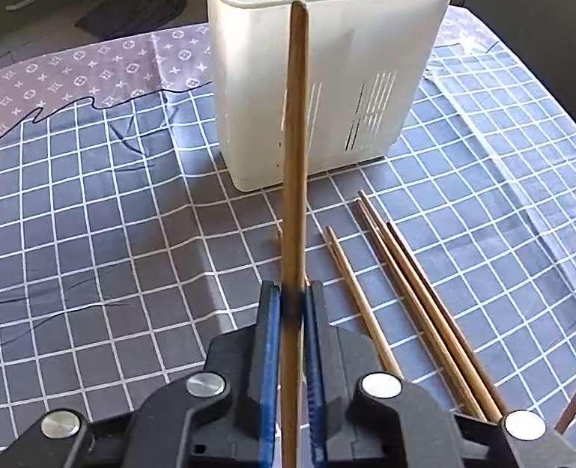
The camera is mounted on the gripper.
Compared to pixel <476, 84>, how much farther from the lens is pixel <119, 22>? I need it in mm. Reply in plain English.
That's about 1140mm.
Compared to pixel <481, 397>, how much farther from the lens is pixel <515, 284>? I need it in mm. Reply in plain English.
That's about 50mm.
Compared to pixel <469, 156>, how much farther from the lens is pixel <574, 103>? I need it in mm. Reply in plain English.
That's about 400mm.
